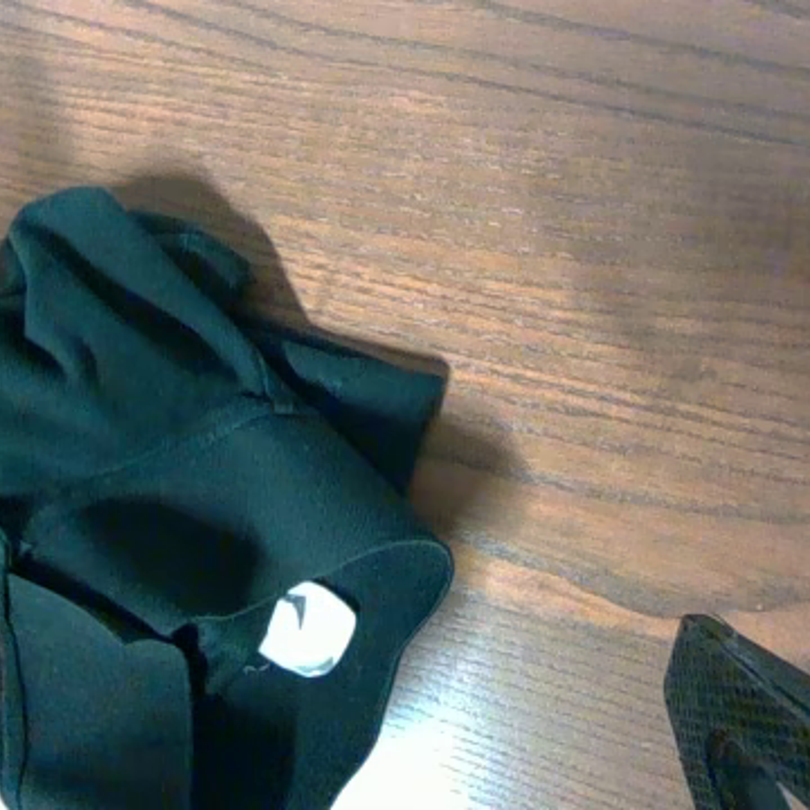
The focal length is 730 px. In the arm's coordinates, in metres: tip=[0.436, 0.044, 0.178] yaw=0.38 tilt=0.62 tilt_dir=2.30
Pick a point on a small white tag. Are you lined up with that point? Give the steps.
Small white tag: pixel (313, 619)
Where the gripper would land, going straight down: (449, 571)
Error right in the picture: about -0.047 m
Error up in the picture: about -0.018 m
Picture right, in the arm's axes = (cos(yaw), sin(yaw)) = (cos(0.38), sin(0.38)) = (0.929, 0.371)
Picture up, in the arm's axes = (-sin(yaw), cos(yaw)) = (-0.371, 0.929)
Move = error right * picture right + error up * picture up = -0.047 * (0.929, 0.371) + (-0.018) * (-0.371, 0.929) = (-0.037, -0.034) m
Target = tip + move = (0.436, 0.044) + (-0.037, -0.034) = (0.399, 0.010) m
Length of the move = sqrt((-0.037)^2 + (-0.034)^2) = 0.050 m
Lined up (within 0.02 m)? 0.050 >= 0.02, so no
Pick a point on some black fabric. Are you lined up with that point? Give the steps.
Black fabric: pixel (154, 448)
Where the gripper would land, going straight down: (449, 571)
Error right in the picture: about -0.108 m
Error up in the picture: about 0.043 m
Picture right, in the arm's axes = (cos(yaw), sin(yaw)) = (cos(0.38), sin(0.38)) = (0.929, 0.371)
Picture up, in the arm's axes = (-sin(yaw), cos(yaw)) = (-0.371, 0.929)
Move = error right * picture right + error up * picture up = -0.108 * (0.929, 0.371) + 0.043 * (-0.371, 0.929) = (-0.116, 0.000) m
Target = tip + move = (0.436, 0.044) + (-0.116, 0.000) = (0.320, 0.044) m
Length of the move = sqrt((-0.116)^2 + 0.000^2) = 0.116 m
Lined up (within 0.02 m)? 0.116 >= 0.02, so no
